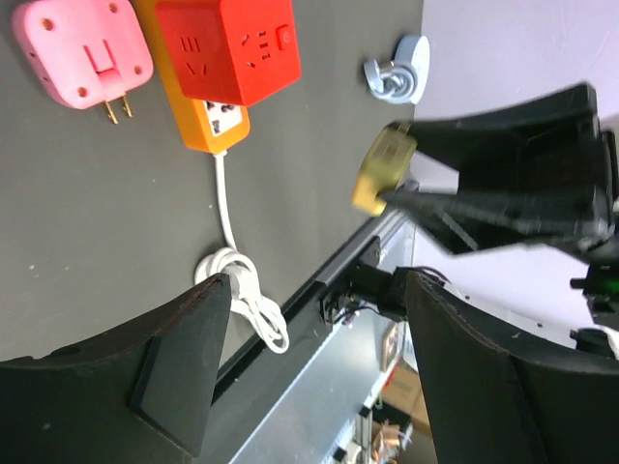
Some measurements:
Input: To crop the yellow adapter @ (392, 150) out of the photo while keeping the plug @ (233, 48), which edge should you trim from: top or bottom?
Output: Bottom
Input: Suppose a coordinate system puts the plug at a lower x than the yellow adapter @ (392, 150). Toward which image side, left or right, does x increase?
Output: Right
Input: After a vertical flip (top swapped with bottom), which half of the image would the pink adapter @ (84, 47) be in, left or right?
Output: Left
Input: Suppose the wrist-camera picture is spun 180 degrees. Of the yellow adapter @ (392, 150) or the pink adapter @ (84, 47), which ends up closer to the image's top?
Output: The yellow adapter
